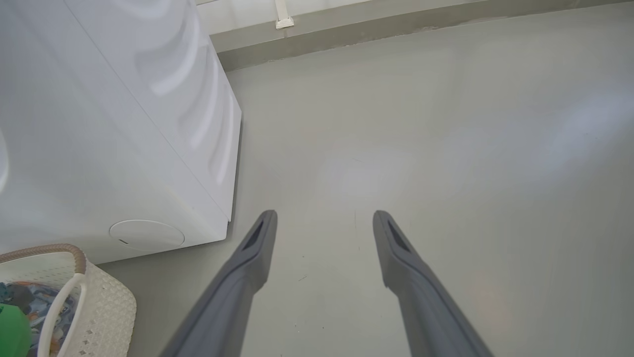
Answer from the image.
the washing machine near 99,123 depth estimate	0.225 m
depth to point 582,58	0.597 m
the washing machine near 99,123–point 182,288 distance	0.286 m
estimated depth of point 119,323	0.331 m
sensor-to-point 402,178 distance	0.450 m
